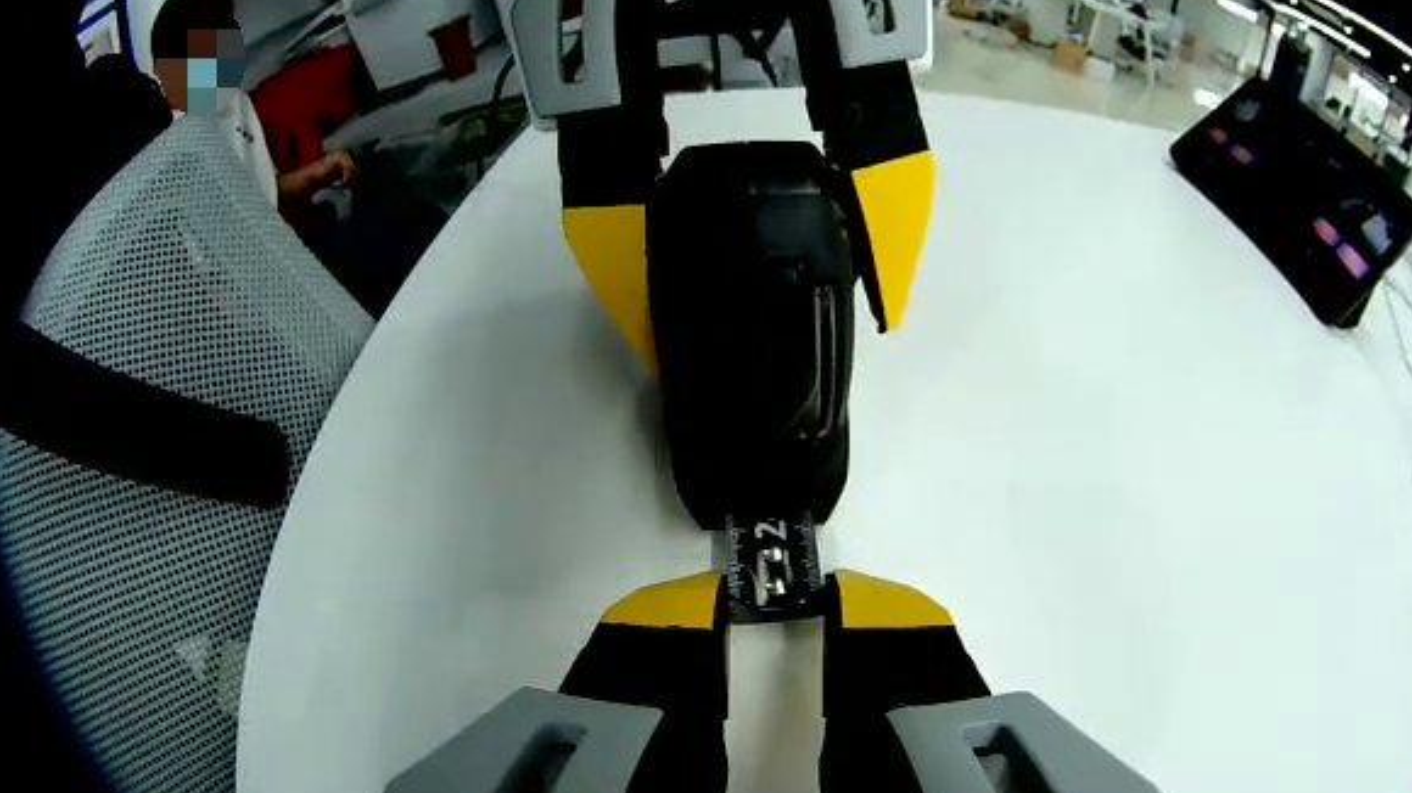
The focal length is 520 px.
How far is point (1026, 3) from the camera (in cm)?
314.8
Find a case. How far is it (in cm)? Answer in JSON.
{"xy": [751, 322], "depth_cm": 10.2}
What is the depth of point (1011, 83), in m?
2.481
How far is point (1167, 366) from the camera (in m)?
0.179
